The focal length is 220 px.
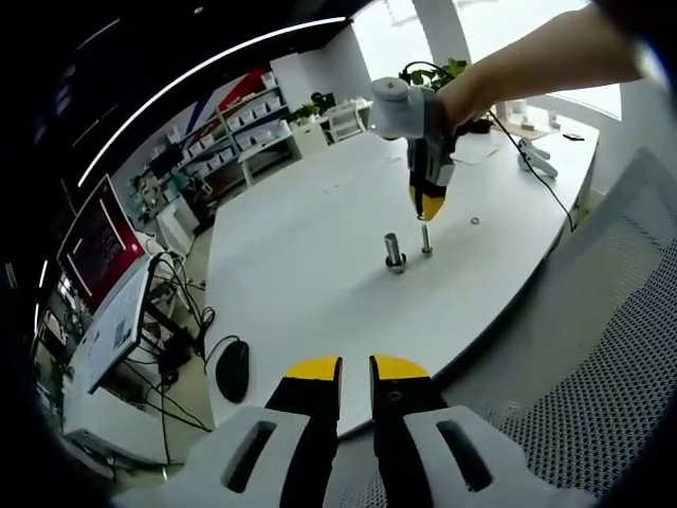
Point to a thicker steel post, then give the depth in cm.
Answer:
(395,254), 35.0 cm

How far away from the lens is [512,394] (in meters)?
0.181

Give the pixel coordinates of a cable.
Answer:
(546,185)

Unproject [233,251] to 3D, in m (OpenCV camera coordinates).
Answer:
(-0.364, -0.019, 0.623)

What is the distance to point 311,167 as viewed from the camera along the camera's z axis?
95.6 cm

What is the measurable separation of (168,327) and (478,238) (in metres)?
0.912

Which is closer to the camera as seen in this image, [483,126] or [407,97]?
[407,97]

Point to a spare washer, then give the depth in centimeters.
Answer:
(474, 221), 39.3 centimeters

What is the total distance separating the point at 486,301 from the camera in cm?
27.5

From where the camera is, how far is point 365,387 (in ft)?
0.820

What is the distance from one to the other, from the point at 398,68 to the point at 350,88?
143.9 centimetres

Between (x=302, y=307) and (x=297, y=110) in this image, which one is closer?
(x=302, y=307)

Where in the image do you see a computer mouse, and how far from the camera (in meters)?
(233,368), 0.292 meters

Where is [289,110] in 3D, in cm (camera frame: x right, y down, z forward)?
(-140.7, -332.2, 414.7)

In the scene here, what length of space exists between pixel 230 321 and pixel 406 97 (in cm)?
48.8

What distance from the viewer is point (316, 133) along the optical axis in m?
2.686

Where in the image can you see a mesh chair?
(624, 349)

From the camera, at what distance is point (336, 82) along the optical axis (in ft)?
12.915

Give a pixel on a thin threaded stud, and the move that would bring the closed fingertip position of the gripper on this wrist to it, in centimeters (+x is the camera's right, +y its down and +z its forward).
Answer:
[426, 242], offset (13.0, -7.5, 23.9)

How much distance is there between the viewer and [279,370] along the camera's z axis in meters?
0.300

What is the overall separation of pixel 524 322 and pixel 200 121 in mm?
6081

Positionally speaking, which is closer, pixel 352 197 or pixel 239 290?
pixel 239 290

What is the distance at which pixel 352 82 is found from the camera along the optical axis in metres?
3.697
